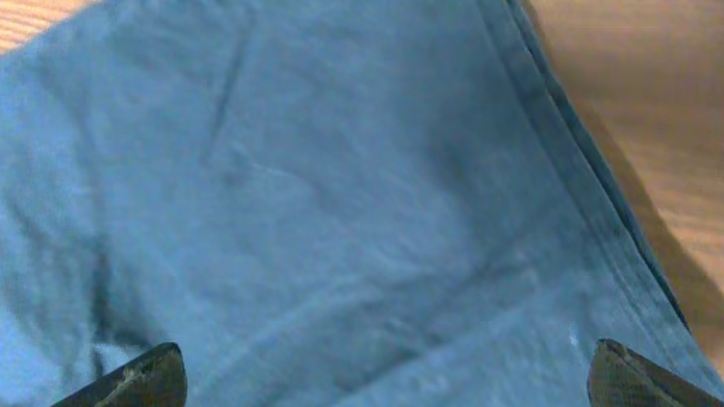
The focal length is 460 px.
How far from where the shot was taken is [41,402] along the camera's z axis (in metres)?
0.266

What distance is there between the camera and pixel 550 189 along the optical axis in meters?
0.189

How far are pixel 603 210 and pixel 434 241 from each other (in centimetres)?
7.1

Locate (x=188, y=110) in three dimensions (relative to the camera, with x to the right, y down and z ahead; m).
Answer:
(-0.091, -0.049, 0.244)

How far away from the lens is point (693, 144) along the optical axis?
0.570 ft

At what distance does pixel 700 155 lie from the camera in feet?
0.567

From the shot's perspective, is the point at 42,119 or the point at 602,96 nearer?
the point at 602,96

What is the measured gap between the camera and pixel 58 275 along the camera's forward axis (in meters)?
0.265

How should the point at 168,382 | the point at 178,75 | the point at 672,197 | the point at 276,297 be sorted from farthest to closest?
the point at 178,75, the point at 276,297, the point at 672,197, the point at 168,382

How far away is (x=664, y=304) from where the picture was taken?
6.84 inches

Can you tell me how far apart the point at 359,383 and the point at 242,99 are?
150 mm

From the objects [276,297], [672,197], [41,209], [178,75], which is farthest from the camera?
[41,209]

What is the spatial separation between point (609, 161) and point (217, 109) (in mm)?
187

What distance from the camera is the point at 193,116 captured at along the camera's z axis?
24.3cm

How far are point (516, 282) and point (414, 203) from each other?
56 millimetres

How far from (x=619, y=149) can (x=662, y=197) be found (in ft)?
0.083

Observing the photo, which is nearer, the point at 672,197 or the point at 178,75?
the point at 672,197

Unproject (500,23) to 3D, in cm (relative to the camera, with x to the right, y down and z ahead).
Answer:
(6.1, -7.9, 19.8)

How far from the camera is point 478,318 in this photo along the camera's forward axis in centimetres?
19.6

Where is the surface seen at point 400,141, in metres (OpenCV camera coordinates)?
(0.018, -0.028, 0.209)

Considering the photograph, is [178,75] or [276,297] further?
[178,75]

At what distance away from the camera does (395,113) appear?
21.1cm

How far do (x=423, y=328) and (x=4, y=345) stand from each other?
25.0cm
